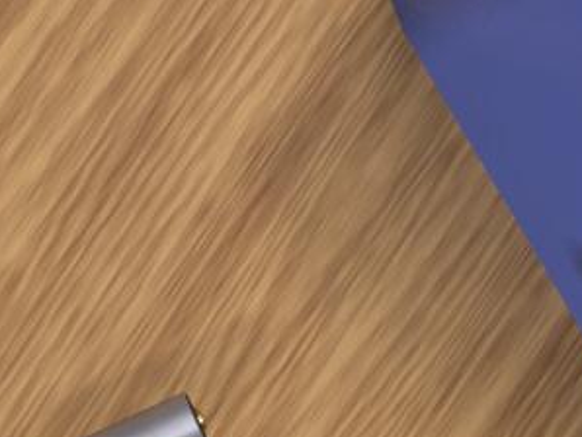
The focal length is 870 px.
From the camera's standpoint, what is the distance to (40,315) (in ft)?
0.62

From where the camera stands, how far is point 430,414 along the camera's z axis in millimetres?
203

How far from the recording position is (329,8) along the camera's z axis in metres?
0.20

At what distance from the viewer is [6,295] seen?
0.19m

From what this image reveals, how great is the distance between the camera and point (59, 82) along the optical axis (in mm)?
190

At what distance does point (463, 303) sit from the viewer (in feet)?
0.67

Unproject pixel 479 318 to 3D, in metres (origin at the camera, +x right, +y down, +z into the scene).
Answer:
(0.044, 0.024, 0.205)

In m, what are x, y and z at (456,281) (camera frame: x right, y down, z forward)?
(0.039, 0.015, 0.204)

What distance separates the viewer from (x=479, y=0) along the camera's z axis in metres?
0.16

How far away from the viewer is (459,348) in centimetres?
20.4

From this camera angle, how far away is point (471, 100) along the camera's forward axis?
0.19 meters
